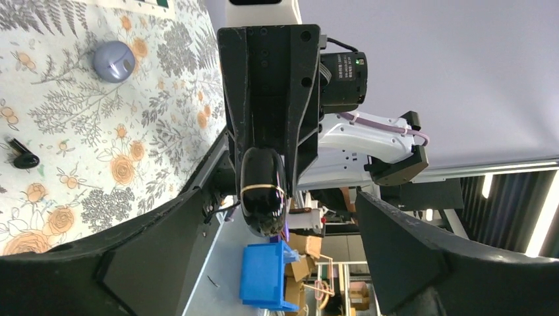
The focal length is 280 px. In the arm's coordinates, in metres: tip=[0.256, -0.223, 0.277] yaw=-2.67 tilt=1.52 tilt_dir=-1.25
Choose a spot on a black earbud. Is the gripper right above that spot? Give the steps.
Black earbud: at (26, 161)
Where the gripper would land: (276, 196)
Gap right in the picture ≈ 0.022 m (measured parallel to the ground, though from here the point appears left of the landing spot)
Gap up in the picture ≈ 0.076 m
Picture right, in the arm's axes = (cos(yaw), sin(yaw)) = (cos(-2.67), sin(-2.67)) = (-0.891, -0.454)
Picture up, in the arm's axes = (-sin(yaw), cos(yaw)) = (0.454, -0.891)
Move = gap right * picture right + gap up * picture up = 0.022 * (-0.891, -0.454) + 0.076 * (0.454, -0.891) = (0.015, -0.078) m
Goal = tip + move = (0.256, -0.223) + (0.015, -0.078) = (0.271, -0.301) m
Distance to move = sqrt(0.015^2 + (-0.078)^2) = 0.079 m
Lined up (within 0.02 m)? 0.079 >= 0.02, so no
